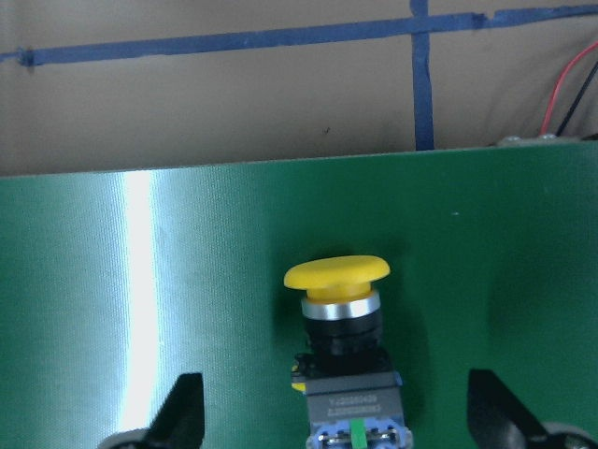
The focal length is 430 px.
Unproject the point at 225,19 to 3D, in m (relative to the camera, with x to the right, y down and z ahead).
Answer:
(-0.045, -0.122, 0.258)

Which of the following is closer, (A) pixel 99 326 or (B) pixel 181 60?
(A) pixel 99 326

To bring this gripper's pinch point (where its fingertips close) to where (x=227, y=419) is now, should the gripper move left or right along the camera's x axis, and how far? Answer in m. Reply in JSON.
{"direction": "left", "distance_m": 0.043}

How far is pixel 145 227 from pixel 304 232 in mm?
69

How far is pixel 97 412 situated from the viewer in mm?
188

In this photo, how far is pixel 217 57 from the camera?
258 mm

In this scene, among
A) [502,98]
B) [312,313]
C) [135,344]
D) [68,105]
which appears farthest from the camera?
[68,105]

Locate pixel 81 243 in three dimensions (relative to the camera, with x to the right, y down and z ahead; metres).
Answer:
(-0.096, 0.008, 0.190)

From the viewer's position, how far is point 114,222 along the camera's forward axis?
7.42 inches

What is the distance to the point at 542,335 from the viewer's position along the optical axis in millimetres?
174

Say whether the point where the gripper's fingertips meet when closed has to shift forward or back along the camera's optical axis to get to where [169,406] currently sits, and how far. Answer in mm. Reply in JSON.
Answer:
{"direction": "back", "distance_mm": 38}

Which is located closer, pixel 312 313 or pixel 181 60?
pixel 312 313

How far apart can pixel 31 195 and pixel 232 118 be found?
114 mm

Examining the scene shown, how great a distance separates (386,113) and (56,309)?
19.6 cm

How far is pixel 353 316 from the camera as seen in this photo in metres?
0.161

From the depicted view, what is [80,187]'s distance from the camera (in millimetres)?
189

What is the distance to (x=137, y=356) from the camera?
18.8cm

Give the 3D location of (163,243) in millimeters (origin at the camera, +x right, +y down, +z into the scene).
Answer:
(-59, 8, 187)

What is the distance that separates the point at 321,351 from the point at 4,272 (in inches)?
5.73

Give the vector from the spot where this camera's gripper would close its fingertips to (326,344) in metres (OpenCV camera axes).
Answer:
(-0.002, -0.012, 0.004)

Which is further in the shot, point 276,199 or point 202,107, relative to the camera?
point 202,107

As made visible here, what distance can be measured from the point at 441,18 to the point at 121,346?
0.789ft

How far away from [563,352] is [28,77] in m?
0.323

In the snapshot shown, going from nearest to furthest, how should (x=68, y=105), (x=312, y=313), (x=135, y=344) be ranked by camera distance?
(x=312, y=313) < (x=135, y=344) < (x=68, y=105)

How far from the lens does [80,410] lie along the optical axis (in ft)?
0.620

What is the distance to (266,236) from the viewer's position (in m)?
0.183

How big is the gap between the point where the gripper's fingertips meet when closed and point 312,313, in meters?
0.025
